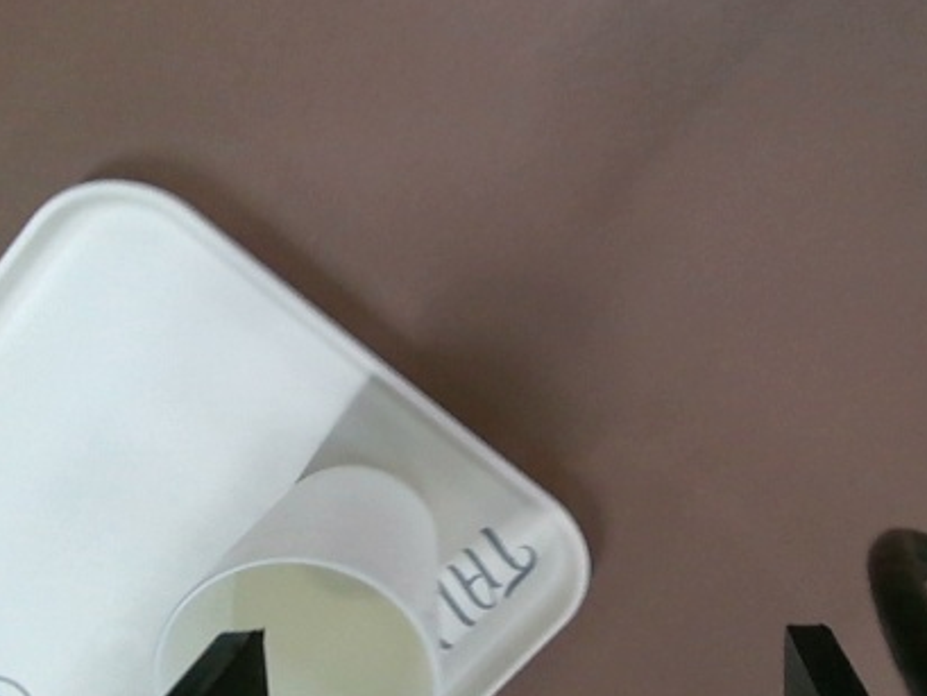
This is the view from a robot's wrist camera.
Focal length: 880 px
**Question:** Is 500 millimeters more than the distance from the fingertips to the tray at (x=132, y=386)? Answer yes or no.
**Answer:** Yes.

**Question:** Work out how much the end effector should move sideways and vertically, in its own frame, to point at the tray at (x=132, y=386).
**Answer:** 139 millimeters left, 22 millimeters up.

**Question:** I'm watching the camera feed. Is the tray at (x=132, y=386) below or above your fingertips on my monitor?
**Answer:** Above.

